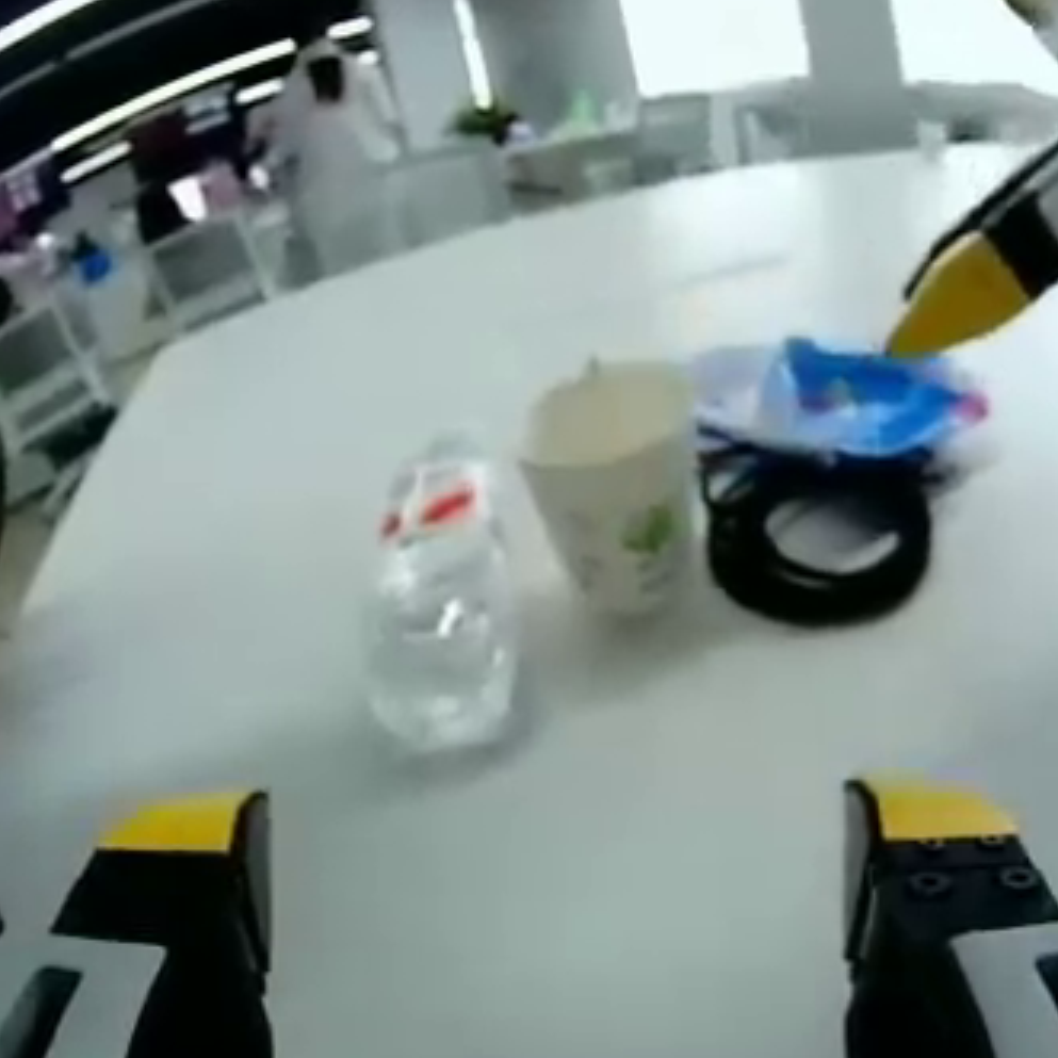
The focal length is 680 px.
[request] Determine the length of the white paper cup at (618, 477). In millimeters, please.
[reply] I make the white paper cup at (618, 477) about 101 millimetres.
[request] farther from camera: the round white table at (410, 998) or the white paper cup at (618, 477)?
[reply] That's the white paper cup.
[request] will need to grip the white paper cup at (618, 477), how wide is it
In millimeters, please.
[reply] Best guess: 57 millimetres.
